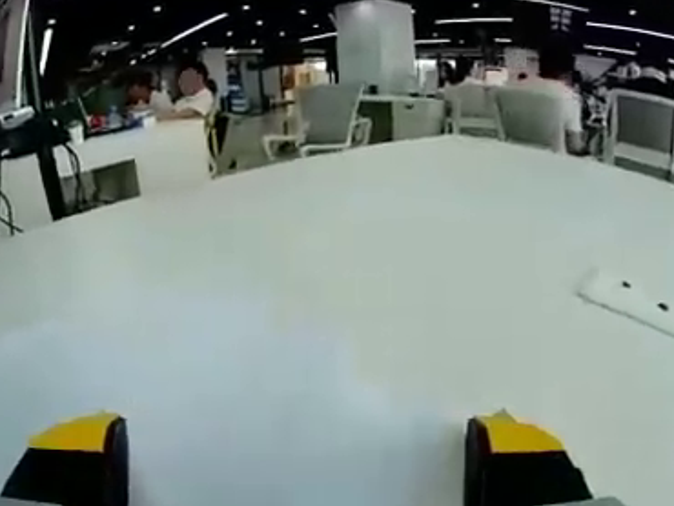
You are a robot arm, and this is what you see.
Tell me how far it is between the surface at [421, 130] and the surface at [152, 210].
127.3 inches

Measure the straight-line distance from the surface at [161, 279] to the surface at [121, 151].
65.2 inches

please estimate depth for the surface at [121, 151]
60.7 inches

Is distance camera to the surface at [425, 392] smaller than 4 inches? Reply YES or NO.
NO

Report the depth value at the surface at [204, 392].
5.6 inches

